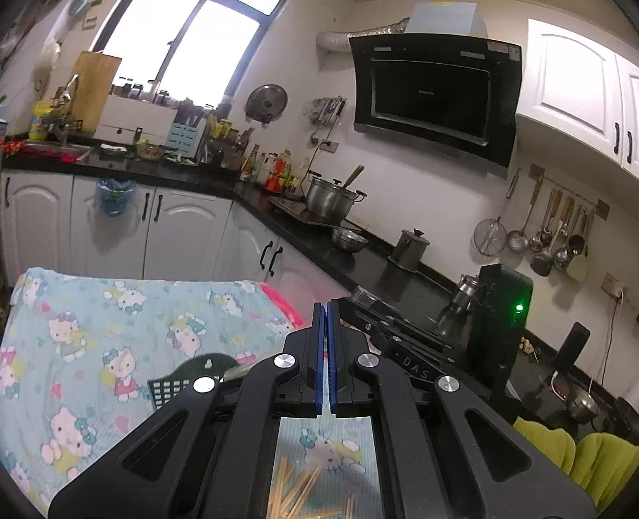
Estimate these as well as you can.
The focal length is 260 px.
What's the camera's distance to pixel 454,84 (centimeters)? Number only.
78

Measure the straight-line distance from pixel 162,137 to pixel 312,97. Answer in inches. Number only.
45

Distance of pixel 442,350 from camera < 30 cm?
Yes.

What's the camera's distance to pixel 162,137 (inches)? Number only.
48

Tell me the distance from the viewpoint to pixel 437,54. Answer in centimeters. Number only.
74

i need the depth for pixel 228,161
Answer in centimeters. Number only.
150

